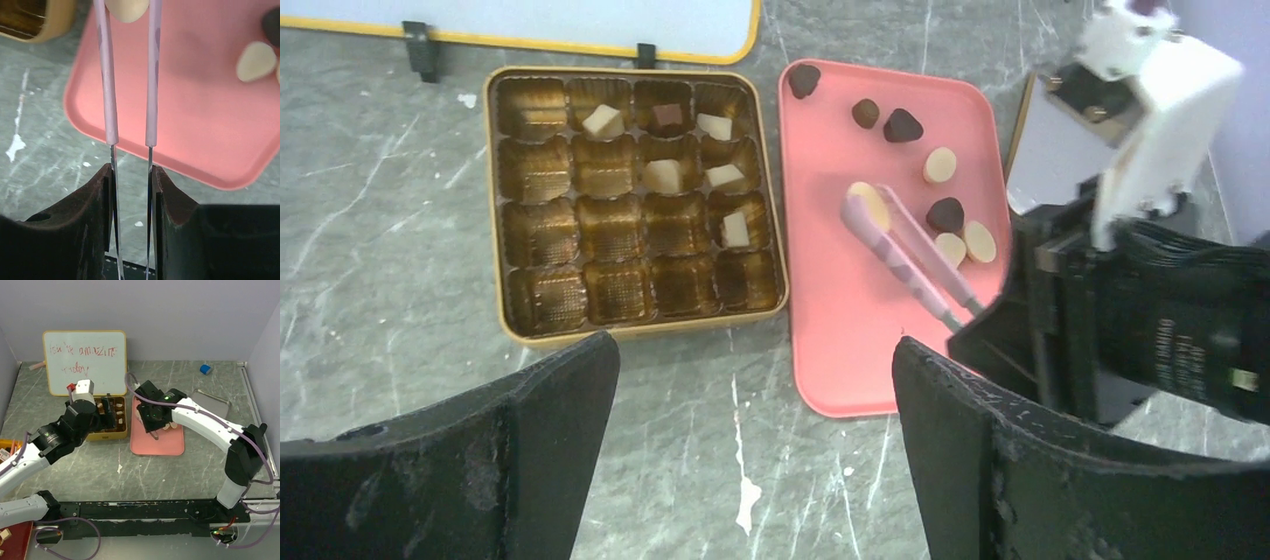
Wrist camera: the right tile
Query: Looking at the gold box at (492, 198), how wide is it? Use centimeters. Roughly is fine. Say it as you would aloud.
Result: eighteen centimetres
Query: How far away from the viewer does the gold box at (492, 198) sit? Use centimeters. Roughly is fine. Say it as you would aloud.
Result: thirty centimetres
